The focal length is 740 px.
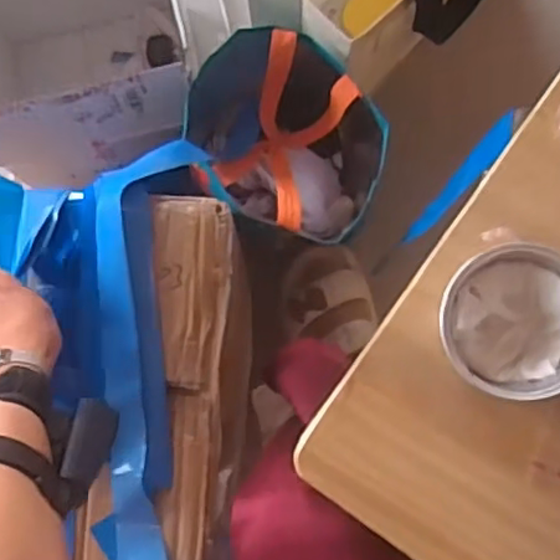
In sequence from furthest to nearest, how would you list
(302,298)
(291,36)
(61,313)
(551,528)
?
(302,298), (291,36), (61,313), (551,528)

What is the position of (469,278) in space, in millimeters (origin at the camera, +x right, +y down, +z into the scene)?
(102, 0, 407)

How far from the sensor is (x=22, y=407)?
0.442 m

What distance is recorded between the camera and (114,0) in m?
1.013

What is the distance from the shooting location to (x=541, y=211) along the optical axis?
442 mm

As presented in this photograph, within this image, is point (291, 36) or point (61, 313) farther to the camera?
point (291, 36)

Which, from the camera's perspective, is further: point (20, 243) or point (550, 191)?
point (20, 243)

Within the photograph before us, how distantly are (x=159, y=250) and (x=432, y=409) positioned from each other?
0.321 meters

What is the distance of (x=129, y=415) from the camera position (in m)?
0.631

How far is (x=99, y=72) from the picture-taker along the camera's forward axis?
3.513 feet

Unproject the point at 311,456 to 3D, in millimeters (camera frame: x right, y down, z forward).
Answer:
(17, 102, 423)

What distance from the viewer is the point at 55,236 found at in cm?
64.6

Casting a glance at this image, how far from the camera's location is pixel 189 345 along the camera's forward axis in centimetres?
64.8

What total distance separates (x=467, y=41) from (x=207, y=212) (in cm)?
49.9

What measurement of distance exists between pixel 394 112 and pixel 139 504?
25.53 inches

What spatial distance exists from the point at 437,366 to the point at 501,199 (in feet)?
0.350

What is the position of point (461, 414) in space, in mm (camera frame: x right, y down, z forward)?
(103, 78, 425)

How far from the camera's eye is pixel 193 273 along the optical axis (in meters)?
0.656

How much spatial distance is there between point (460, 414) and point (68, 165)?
2.294 ft

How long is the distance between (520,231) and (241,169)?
487 mm

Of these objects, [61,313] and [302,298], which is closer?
[61,313]

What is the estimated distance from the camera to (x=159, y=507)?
0.631 metres

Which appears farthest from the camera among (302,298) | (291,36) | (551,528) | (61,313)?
(302,298)
